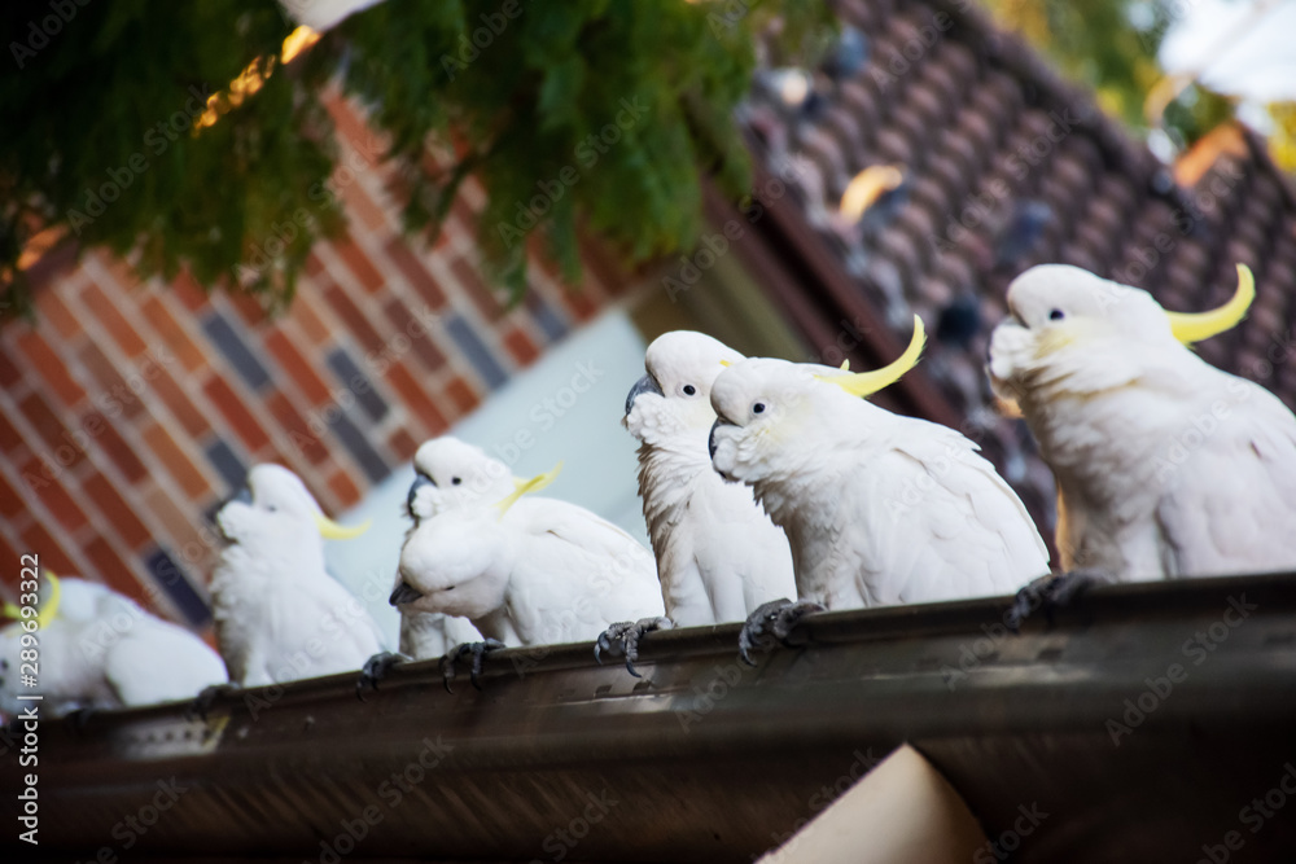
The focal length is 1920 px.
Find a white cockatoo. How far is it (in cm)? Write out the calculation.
Location: (866, 491)
Endpoints: (713, 395), (1019, 587)
Size in pixels = √((1019 - 713)² + (587 - 395)²) = 361 px
True size ≈ 29.0 cm
Depth = focal length × true size / size in pixels = 1920 × 29.0 / 361 = 154.2 cm
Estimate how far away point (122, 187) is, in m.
1.94
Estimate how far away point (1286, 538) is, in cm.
133.6
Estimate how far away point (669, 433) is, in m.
1.74
